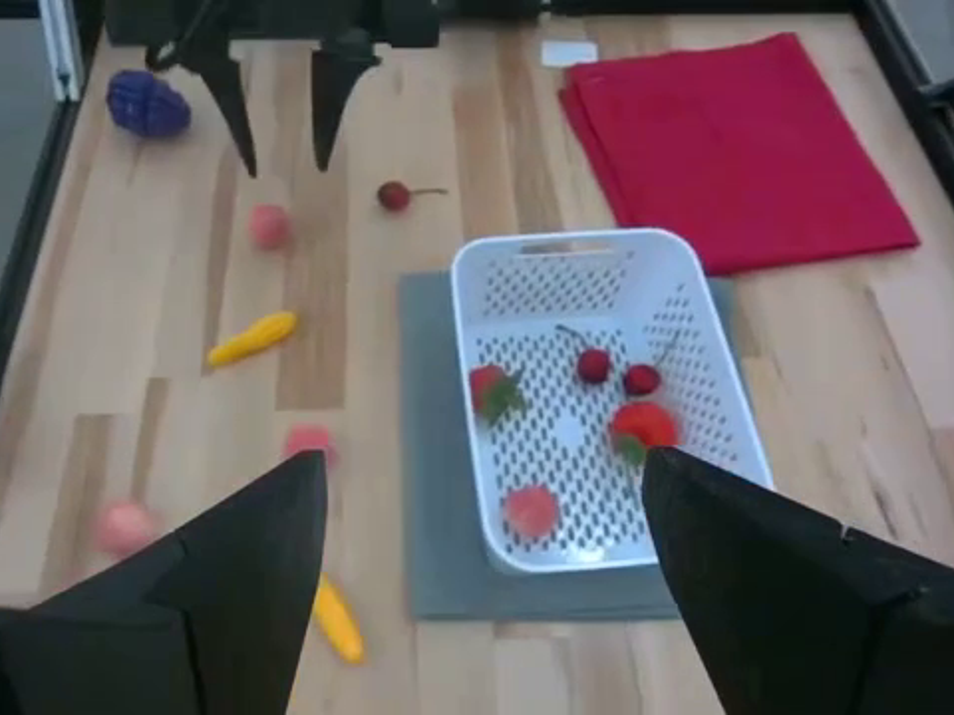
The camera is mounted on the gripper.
Would a straight-line move of 23 cm from the gripper's fingertips be enough to reach the large strawberry located at x=495, y=390? No
in this photo, which way does the large strawberry located at x=495, y=390 have to slide to end up at the small strawberry located at x=642, y=380: right or left? Right
Across the image, toward the large strawberry located at x=495, y=390, which way does the pink fruit located at x=267, y=221 need to go? Left or right? Right
Would the fingertips go beyond being level with the small strawberry located at x=642, y=380 if the gripper moved 20 cm the way it points? No
Take the large strawberry located at x=495, y=390 as the reference point: in the frame, is the pink fruit located at x=267, y=221 up or down from it? Up
Image-space vertical direction of the pink fruit located at x=267, y=221 relative to the small strawberry located at x=642, y=380: up or down? Up
